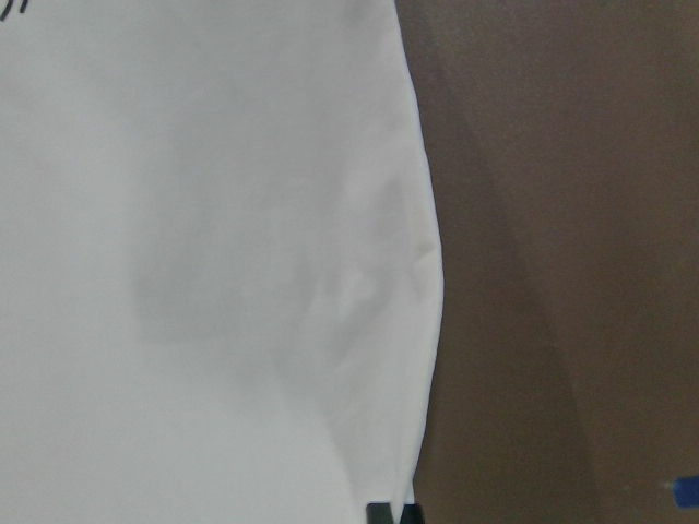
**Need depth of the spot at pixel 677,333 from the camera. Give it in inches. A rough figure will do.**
7 in

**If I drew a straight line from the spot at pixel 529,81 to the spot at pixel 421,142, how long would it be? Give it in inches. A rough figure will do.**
2 in

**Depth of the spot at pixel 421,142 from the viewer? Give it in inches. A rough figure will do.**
7 in

